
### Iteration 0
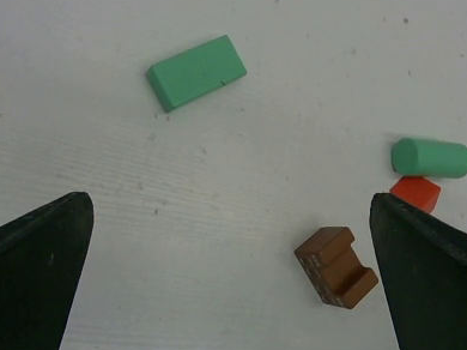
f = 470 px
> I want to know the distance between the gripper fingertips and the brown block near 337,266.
About 17.6cm.

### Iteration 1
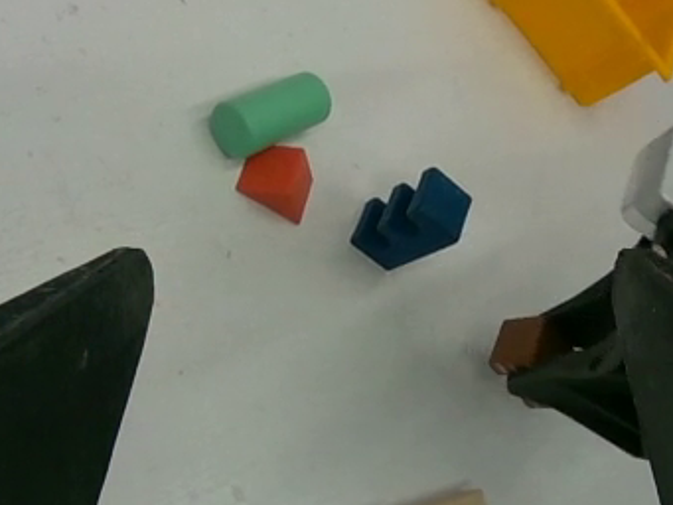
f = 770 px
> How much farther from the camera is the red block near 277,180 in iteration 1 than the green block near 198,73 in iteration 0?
9.2cm.
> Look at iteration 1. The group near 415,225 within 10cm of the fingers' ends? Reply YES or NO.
NO.

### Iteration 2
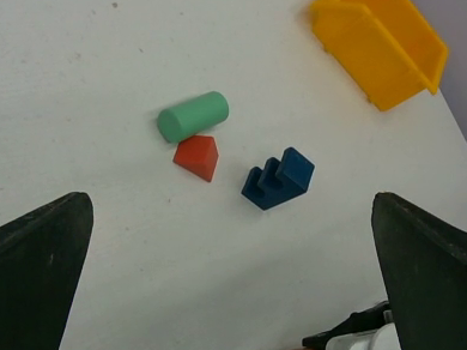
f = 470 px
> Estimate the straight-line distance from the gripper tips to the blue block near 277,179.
About 25.7cm.
